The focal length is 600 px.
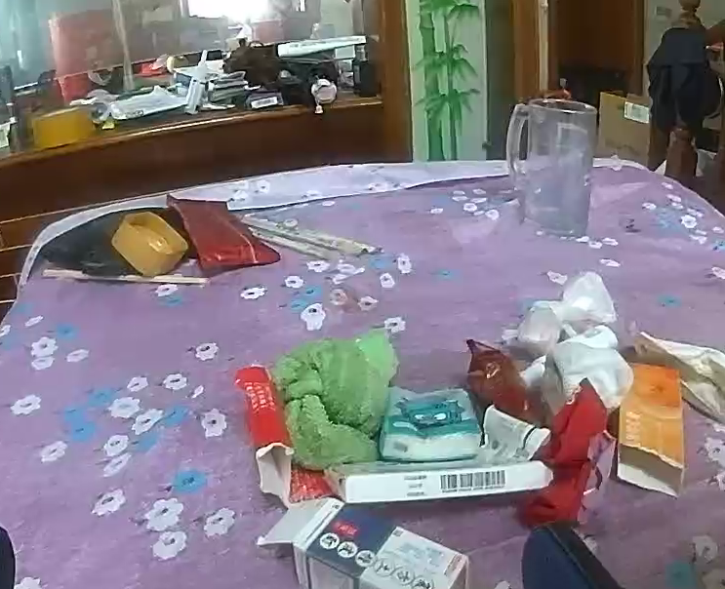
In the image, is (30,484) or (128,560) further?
(30,484)

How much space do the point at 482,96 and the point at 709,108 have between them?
2.498 m

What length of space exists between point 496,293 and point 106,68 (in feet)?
2.832

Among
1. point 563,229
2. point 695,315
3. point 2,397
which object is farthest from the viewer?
point 563,229

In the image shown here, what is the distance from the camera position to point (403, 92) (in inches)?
40.34

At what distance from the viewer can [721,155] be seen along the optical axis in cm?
290.9

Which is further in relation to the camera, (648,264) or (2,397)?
(648,264)

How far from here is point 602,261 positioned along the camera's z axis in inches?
24.29

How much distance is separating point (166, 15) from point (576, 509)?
1070mm

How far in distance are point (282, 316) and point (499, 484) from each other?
0.273 m

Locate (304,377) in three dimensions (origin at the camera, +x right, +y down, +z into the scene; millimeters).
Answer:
(-32, 47, 337)

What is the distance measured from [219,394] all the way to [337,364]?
127 mm

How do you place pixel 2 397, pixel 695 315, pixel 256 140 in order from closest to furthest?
pixel 2 397
pixel 695 315
pixel 256 140

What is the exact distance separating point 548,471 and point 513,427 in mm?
34

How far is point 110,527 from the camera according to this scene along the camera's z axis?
302mm

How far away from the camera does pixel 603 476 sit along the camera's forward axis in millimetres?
298

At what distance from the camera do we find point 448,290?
0.556 metres

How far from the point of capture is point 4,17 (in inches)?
36.69

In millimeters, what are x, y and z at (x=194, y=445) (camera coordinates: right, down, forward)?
(-108, 97, 368)

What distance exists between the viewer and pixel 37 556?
0.278m

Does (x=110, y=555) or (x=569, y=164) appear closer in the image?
(x=110, y=555)

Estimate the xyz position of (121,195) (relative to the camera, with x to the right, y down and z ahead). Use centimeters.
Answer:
(-40.2, -17.5, 94.9)

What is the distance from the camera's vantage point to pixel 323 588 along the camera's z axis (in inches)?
10.44
